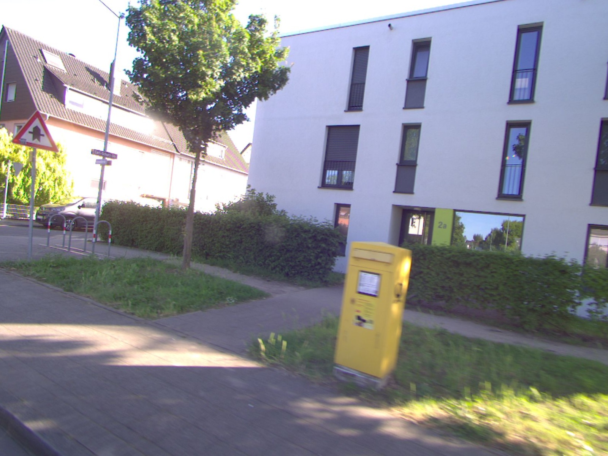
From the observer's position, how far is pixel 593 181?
33.2 ft

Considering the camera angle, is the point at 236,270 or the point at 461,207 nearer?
the point at 236,270

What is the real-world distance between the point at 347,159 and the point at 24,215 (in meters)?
19.8

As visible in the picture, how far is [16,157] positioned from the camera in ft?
68.7

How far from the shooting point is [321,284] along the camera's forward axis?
9246mm

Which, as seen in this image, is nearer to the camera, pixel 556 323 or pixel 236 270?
pixel 556 323

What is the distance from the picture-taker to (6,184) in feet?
66.0

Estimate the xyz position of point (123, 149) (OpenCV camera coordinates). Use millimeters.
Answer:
(-14465, -6060, 30874)

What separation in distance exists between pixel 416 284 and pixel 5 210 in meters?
24.2

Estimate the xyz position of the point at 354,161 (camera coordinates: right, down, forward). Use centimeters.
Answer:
(190, -239, 1406)

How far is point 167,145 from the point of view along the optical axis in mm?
34353

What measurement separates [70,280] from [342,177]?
32.4 ft

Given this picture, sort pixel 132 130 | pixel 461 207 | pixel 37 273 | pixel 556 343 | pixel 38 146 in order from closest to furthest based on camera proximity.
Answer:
pixel 556 343 → pixel 37 273 → pixel 38 146 → pixel 461 207 → pixel 132 130

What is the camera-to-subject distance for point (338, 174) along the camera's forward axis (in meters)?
14.3

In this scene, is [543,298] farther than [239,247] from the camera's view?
No

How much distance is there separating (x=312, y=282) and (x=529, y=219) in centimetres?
677

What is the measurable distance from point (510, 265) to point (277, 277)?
5440 mm

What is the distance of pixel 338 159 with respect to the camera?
1437 centimetres

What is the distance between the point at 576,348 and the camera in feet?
19.3

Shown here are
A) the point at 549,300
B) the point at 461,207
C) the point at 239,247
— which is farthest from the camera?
the point at 461,207

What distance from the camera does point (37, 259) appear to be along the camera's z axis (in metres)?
8.90

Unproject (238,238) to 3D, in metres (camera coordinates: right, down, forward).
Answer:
(-1.90, 0.31, 10.95)

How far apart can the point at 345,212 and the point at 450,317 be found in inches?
288
